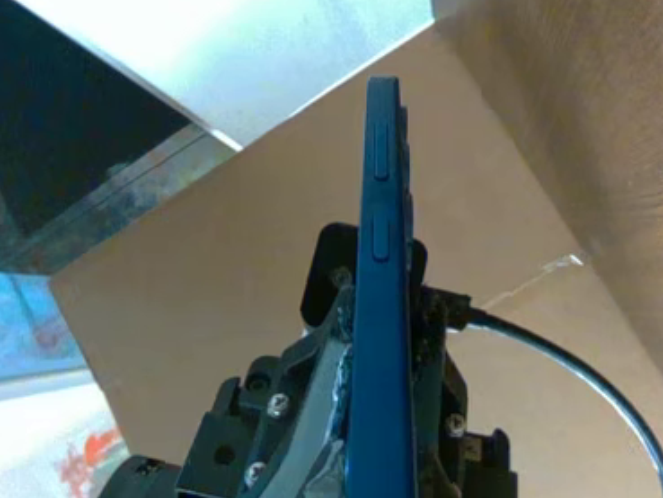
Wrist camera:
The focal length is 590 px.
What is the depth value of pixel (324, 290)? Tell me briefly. 22.8 centimeters from the camera.
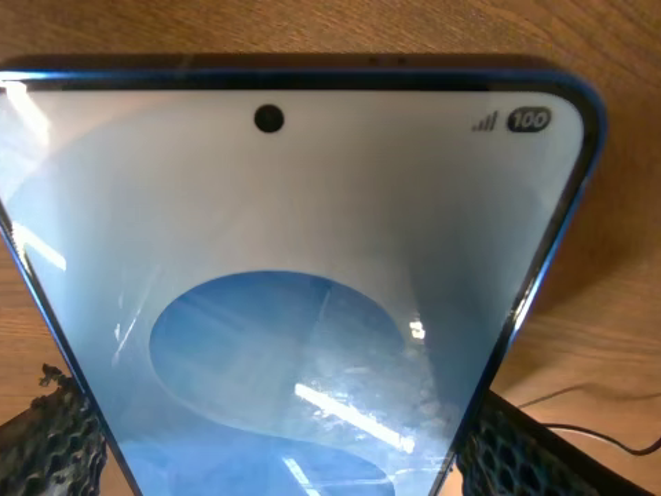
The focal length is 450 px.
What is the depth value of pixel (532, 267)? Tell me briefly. 6.8 centimeters from the camera.
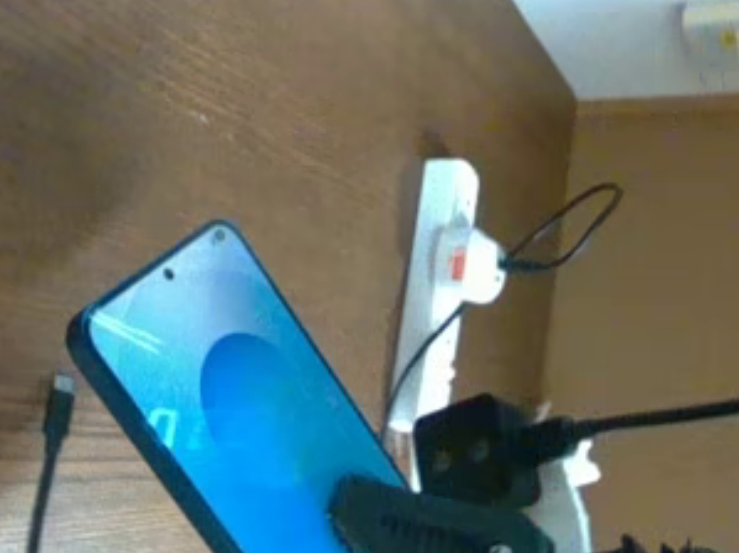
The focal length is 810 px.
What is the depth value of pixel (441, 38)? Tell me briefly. 62.5 centimeters from the camera.
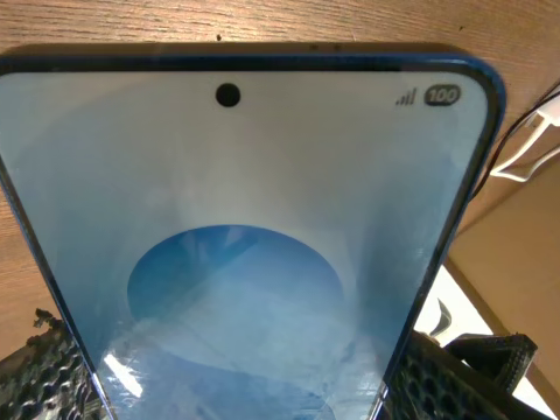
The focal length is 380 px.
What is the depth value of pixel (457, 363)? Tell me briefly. 8.1 centimeters from the camera.
